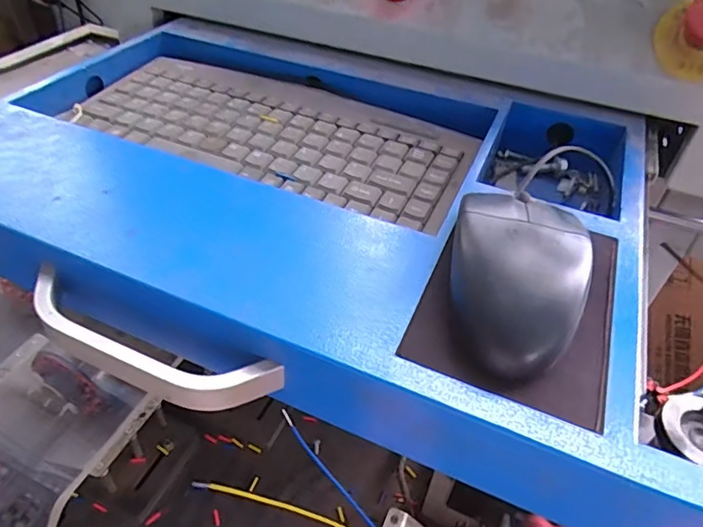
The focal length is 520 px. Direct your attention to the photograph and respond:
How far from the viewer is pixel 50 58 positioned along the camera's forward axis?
55.1 cm

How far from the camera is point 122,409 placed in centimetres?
53.5

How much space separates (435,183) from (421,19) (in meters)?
0.157

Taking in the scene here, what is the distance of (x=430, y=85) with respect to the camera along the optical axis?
41.3 centimetres

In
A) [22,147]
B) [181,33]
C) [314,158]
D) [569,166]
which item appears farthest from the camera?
[181,33]

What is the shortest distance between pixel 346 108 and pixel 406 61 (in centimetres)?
6.8

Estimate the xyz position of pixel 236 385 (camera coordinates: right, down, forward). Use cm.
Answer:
(-4.9, 5.2, 21.9)

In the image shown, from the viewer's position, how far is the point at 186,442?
550mm

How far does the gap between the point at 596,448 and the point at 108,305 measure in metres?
0.233

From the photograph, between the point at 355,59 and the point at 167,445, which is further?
the point at 167,445

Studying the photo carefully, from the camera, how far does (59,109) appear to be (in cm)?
37.9

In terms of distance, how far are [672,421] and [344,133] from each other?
0.307 meters

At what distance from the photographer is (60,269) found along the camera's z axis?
0.250 metres

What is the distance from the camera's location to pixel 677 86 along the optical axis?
14.55 inches

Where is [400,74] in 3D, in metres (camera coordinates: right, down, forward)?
(0.039, -0.153, 0.424)

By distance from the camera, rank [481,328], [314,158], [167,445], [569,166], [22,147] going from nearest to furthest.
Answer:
[481,328] → [22,147] → [314,158] → [569,166] → [167,445]

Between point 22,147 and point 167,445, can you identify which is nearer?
point 22,147

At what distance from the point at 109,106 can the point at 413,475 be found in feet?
1.497

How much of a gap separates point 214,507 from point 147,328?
312 mm

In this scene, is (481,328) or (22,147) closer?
(481,328)

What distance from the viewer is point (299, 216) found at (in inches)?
12.29

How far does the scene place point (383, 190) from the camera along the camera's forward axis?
33.6 cm

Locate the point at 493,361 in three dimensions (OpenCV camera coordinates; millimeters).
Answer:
(57, 40, 214)
